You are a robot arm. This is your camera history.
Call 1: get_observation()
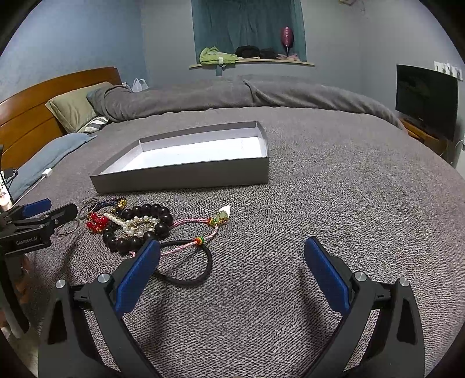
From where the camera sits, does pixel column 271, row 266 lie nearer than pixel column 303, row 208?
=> Yes
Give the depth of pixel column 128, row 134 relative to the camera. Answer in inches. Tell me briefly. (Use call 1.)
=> Looks like 23.5 inches.
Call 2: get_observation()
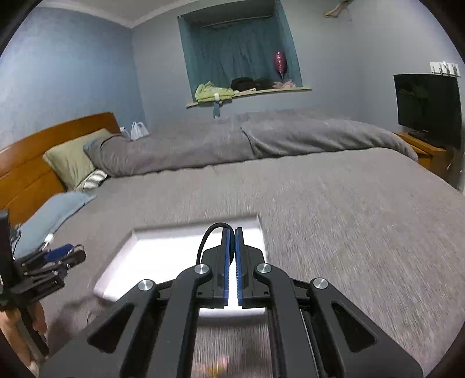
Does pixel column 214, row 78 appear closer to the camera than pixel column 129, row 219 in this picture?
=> No
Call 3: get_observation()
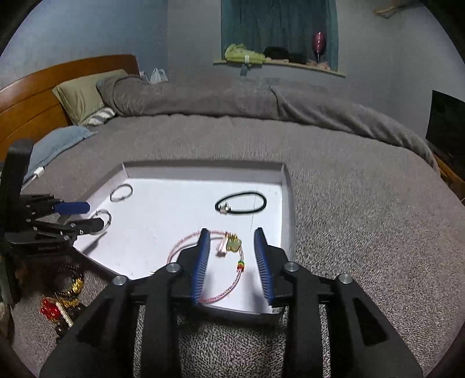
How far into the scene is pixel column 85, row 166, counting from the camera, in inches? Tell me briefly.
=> Roughly 14.4 inches.
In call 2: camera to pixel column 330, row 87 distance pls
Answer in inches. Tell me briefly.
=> It's roughly 68.4 inches from the lens.
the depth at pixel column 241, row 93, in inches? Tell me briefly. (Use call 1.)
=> Depth: 28.2 inches.
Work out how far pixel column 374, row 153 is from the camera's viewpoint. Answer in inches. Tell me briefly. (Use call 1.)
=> Around 10.5 inches.
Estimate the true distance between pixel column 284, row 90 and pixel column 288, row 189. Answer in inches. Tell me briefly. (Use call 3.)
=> About 22.5 inches, straight-line.
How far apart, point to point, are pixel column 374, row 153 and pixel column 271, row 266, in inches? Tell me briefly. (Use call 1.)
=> About 12.7 inches, straight-line.
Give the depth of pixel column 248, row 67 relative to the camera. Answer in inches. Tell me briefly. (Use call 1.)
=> 73.4 inches, roughly.
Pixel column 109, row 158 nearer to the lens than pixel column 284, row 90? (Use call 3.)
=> Yes
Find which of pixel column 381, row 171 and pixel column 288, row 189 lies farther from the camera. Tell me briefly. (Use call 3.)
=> I think pixel column 381, row 171.
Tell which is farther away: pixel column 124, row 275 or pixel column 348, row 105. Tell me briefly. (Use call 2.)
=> I'd go with pixel column 348, row 105.
